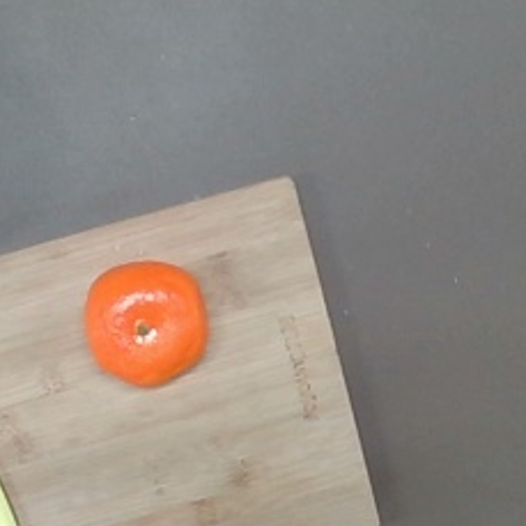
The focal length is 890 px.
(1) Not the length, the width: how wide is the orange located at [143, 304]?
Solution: Approx. 0.069 m
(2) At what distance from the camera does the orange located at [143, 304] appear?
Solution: Approx. 0.500 m
